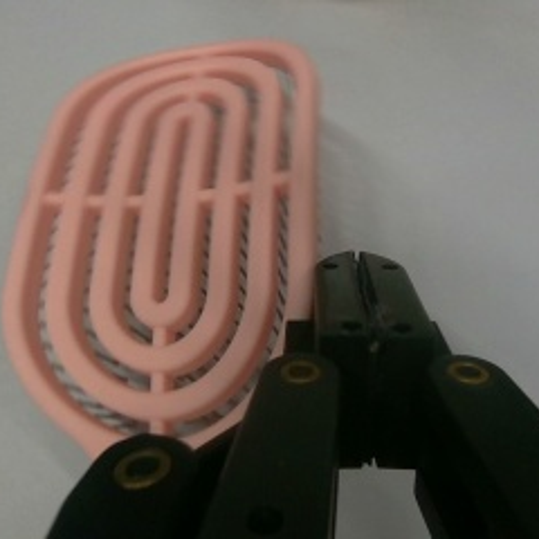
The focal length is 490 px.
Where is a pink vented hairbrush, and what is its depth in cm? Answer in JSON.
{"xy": [162, 254], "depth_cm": 11.5}
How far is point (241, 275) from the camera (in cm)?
11.4
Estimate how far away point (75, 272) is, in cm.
11.3
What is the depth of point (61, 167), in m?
0.140
